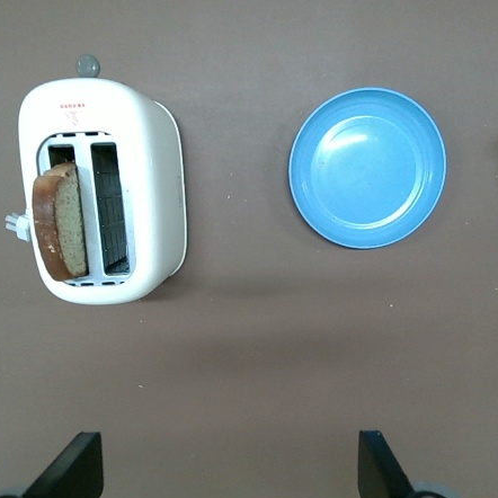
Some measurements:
Compared with the toaster at (149,181), which side edge of the frame is the slice at (60,220) farther from, left or right?
1: right 2: left
-> 1: right
After a horizontal flip of the picture, would the toaster at (149,181) sit further to the left or right than the slice at (60,220)?
1: right 2: left
-> 2: left
